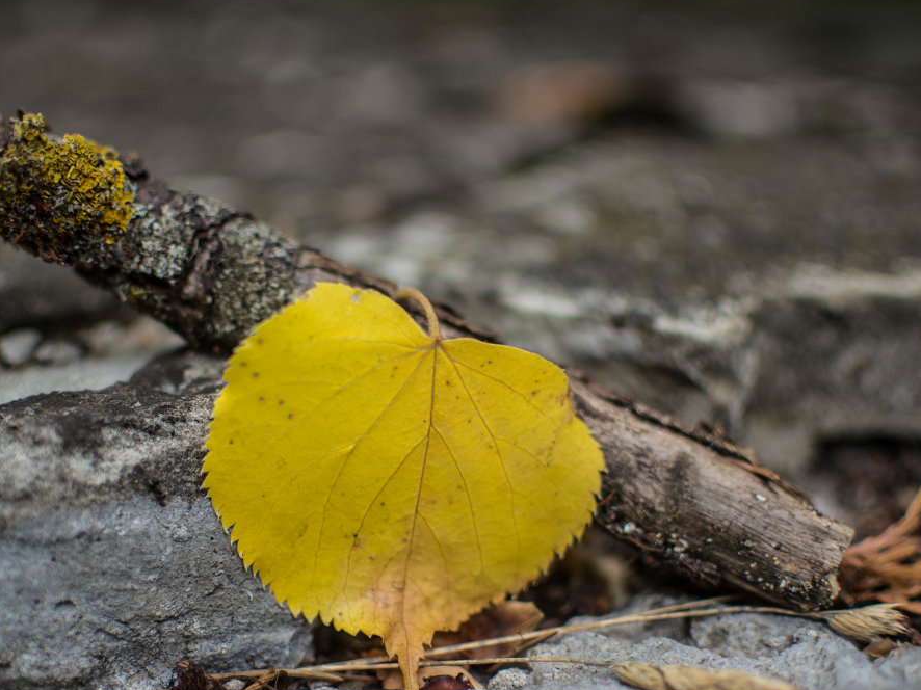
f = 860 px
camera depth of the tree branch bark:
14 cm
the yellow lichen on branch depth from viewpoint:
13 cm
d_depth(the dried plant stem seen at (550, 632), the brown dried leaf seen at (706, 685)):
2 cm
point-to-point distance the dried plant stem seen at (550, 632)–the yellow leaf seen at (394, 467):
4 cm
depth at the yellow leaf seen at (394, 467):
13 cm
